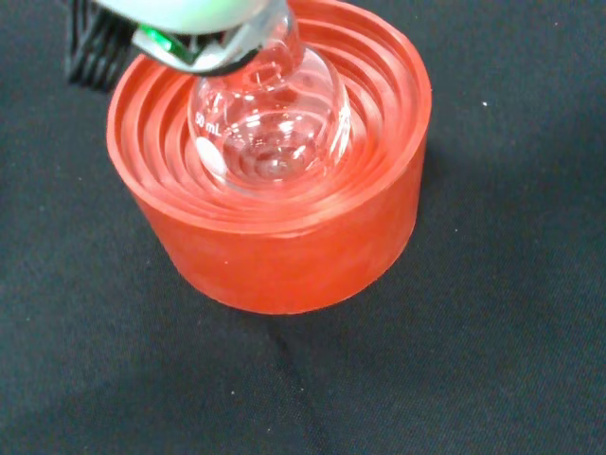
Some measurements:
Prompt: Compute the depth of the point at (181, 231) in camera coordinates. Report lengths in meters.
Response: About 0.156 meters.

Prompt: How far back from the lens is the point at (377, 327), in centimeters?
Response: It's about 18.0 centimeters away.

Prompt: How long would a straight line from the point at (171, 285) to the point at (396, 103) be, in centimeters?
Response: 9.4 centimeters

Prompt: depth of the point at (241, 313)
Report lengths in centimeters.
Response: 18.7 centimeters.

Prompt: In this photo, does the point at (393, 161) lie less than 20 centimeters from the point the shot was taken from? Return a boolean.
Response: True

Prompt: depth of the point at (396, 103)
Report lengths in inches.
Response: Estimated at 6.8 inches.

